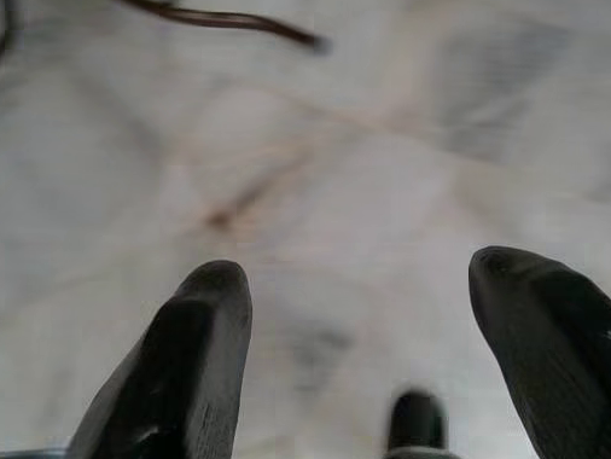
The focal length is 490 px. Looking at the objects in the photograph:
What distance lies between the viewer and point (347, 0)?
81.3 cm

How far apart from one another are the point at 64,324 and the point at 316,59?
594mm

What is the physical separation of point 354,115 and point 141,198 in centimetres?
37.2

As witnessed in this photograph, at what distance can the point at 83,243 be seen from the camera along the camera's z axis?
2.650 feet

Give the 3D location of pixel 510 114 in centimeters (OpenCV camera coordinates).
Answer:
(32.4, -18.2, 76.1)

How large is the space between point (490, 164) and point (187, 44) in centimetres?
54.9

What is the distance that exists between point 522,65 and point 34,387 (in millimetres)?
934

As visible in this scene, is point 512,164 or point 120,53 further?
point 120,53

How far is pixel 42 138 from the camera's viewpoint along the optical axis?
85.5 cm

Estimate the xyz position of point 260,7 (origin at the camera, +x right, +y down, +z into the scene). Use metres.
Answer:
(-0.078, -0.383, 0.835)

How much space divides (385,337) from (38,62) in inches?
30.83

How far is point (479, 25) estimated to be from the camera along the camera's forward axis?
0.78m

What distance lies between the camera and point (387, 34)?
2.600 ft

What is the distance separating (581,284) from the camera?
7.3cm

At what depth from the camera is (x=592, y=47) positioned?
2.529ft

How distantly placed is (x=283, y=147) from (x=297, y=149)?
0.02 m

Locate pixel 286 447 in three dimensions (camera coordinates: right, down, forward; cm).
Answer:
(-2.4, 28.6, 64.5)

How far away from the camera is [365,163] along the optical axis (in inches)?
30.01

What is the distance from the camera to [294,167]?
0.77 metres
